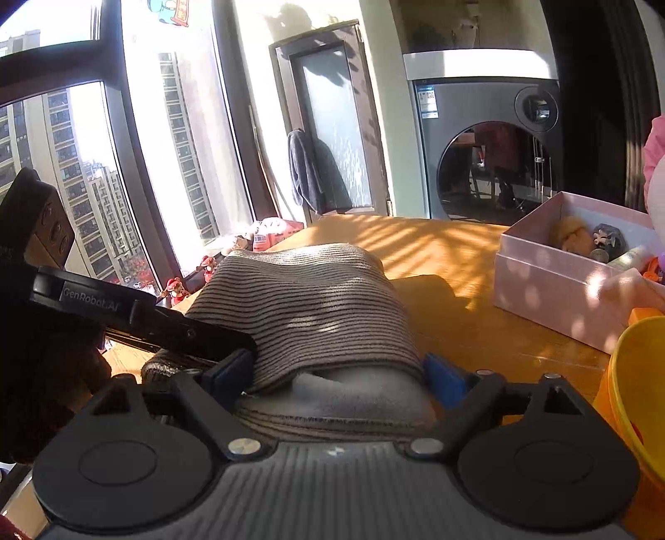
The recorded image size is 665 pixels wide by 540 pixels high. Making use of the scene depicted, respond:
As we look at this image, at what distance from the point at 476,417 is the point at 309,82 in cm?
150.4

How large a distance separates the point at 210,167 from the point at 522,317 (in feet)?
5.324

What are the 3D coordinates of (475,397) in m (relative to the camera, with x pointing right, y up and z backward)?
(0.038, -0.031, -0.074)

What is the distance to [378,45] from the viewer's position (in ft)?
3.273

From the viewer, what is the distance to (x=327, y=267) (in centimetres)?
19.6

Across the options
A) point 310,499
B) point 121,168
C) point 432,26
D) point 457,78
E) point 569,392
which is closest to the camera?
point 310,499

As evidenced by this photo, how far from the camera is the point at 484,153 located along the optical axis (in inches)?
41.20

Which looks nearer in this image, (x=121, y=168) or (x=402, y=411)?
(x=402, y=411)

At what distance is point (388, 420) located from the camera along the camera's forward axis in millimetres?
106

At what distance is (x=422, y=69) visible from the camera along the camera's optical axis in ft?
3.272

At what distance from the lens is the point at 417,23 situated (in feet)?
3.980

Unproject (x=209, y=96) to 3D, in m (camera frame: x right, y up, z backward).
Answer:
(-0.644, 0.947, -1.276)

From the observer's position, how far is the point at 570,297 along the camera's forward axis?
0.185m

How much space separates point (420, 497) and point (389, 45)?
1394mm

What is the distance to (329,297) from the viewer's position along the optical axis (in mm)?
166

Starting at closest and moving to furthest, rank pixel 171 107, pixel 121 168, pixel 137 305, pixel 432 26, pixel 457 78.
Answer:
pixel 137 305, pixel 121 168, pixel 457 78, pixel 171 107, pixel 432 26

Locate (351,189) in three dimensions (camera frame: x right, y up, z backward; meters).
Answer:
(0.074, 0.442, -1.432)

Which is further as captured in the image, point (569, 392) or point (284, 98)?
point (284, 98)

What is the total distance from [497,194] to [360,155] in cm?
62.7

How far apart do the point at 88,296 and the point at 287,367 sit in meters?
0.094

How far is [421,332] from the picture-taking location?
0.808 ft

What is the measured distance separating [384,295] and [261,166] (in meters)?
1.472

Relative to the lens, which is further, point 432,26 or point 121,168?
point 432,26
